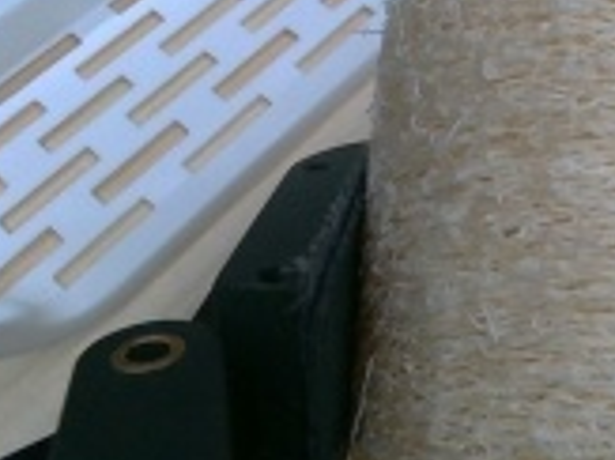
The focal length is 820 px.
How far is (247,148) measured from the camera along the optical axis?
17.4 centimetres

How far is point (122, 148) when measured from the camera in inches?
7.19

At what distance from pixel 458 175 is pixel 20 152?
141 mm

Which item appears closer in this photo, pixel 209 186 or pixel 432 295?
pixel 432 295

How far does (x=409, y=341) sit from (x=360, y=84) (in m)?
0.123

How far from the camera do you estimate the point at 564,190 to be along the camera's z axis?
59 mm

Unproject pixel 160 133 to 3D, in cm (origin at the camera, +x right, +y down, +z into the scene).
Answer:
(-3.0, -2.1, 18.3)

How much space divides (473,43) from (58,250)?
4.98 inches

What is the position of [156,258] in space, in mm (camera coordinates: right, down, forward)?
(-28, 5, 170)

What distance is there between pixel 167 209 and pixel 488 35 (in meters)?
0.115

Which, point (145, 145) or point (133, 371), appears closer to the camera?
point (133, 371)

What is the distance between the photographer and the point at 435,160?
0.066 metres

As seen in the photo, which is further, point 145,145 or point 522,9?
point 145,145

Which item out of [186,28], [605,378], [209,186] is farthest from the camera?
[186,28]

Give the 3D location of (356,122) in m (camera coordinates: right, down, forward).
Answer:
(0.011, -0.023, 0.177)

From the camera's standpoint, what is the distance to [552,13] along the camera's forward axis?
0.063 meters

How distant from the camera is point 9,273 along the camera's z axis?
176 millimetres

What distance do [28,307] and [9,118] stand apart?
4.9cm

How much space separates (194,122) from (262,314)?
0.118 meters

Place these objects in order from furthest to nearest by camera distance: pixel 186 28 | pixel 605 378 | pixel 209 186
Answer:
pixel 186 28 > pixel 209 186 > pixel 605 378

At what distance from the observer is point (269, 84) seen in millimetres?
183

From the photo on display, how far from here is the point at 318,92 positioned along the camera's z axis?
17.6cm

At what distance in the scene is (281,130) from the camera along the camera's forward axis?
174 mm
